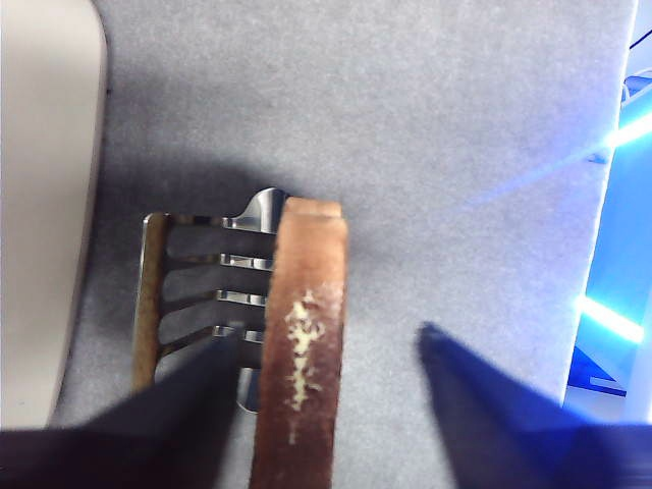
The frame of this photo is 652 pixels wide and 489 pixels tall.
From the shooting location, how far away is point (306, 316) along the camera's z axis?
90mm

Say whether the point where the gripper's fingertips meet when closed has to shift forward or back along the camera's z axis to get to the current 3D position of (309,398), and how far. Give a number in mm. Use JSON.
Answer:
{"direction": "back", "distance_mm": 44}

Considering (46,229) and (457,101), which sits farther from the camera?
(457,101)

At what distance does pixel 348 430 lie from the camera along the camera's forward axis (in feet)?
0.801

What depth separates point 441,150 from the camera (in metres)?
0.231

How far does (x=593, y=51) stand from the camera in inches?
8.77

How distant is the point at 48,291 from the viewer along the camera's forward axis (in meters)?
0.205

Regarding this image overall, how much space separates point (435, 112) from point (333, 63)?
0.186 ft

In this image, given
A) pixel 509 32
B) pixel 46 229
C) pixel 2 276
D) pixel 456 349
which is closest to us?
pixel 456 349

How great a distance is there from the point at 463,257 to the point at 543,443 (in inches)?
6.63

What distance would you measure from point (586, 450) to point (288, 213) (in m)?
0.070

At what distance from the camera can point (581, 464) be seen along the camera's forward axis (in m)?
0.061

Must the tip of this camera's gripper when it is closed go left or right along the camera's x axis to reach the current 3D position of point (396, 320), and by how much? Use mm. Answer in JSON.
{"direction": "right", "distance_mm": 33}

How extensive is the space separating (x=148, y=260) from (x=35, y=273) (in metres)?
0.046

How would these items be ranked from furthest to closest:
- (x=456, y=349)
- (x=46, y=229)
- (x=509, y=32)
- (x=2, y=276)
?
(x=509, y=32)
(x=46, y=229)
(x=2, y=276)
(x=456, y=349)

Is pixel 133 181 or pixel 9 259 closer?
pixel 9 259

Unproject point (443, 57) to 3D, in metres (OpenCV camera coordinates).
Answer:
(0.054, -0.092, 0.229)

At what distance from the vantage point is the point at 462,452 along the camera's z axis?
0.332ft

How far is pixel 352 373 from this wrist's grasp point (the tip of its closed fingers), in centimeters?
11.7

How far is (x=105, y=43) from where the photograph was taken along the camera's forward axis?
0.729 feet

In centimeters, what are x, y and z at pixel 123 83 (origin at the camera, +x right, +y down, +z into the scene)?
(-10.9, -8.4, 24.2)

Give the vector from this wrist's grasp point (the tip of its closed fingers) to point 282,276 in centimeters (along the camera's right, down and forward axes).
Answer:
(-1.0, -2.1, -4.0)

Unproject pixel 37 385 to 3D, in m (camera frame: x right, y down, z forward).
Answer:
(-0.135, 0.064, 0.212)

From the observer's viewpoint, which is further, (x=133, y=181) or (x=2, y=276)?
(x=133, y=181)

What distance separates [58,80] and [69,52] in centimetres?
1.5

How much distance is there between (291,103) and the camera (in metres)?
0.236

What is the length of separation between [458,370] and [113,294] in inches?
8.21
